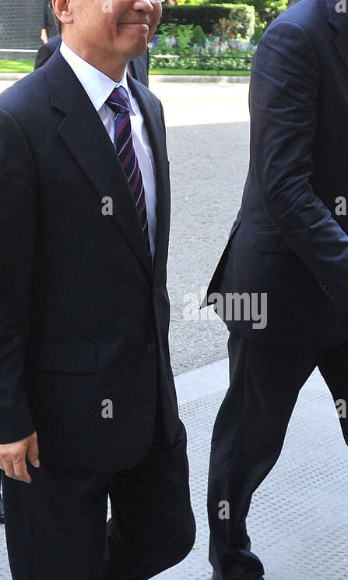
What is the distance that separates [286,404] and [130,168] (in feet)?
3.50

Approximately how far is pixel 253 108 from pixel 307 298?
56cm

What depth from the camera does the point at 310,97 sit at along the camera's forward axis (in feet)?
9.26

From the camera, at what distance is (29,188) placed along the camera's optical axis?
2.28 metres

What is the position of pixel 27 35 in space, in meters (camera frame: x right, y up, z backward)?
(-3.38, 5.88, -24.68)

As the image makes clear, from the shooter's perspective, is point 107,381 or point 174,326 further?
point 174,326

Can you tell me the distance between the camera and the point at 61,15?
237cm

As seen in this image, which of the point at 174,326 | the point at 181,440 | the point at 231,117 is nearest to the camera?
the point at 181,440

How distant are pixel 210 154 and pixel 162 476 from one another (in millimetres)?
9494

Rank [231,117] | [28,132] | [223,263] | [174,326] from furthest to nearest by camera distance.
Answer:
1. [231,117]
2. [174,326]
3. [223,263]
4. [28,132]

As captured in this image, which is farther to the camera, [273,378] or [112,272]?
[273,378]

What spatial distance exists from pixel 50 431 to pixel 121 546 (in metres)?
0.50

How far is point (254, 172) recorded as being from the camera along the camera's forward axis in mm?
2993

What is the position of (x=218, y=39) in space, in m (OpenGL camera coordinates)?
(1.09, 6.09, -25.68)

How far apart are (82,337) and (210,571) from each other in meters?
1.57

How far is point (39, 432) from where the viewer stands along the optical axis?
8.01 ft

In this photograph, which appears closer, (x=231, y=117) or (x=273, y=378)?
(x=273, y=378)

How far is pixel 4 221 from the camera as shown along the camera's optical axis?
2272 millimetres

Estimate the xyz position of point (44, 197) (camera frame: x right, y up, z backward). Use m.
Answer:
(-0.28, 0.20, -2.32)

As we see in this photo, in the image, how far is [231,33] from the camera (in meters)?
26.4

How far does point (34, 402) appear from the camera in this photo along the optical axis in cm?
244

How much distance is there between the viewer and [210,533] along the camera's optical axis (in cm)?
339

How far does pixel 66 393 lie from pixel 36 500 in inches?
11.3
